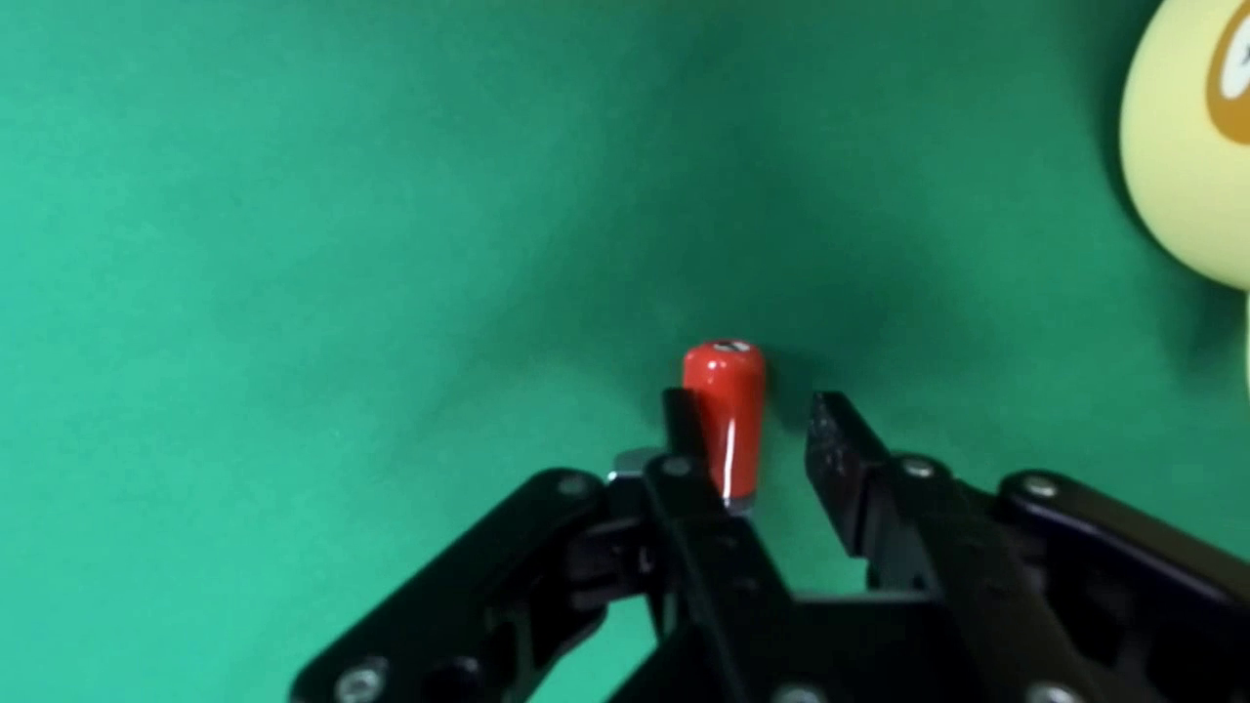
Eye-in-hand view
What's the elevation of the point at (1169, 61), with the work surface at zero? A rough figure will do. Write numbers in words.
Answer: two centimetres
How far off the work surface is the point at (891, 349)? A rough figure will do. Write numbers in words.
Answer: zero centimetres
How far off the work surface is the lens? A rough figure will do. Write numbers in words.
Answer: seventeen centimetres
